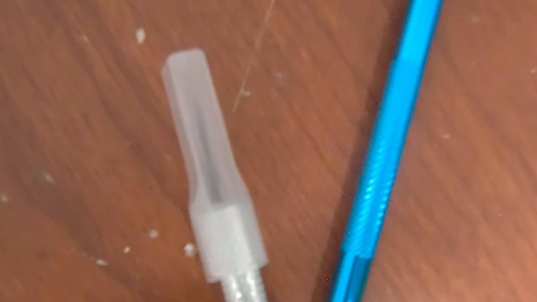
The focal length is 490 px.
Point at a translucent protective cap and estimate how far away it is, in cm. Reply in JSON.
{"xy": [220, 202], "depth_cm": 9.8}
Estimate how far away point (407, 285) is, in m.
0.116
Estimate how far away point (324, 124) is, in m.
0.111
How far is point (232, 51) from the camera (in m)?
0.107
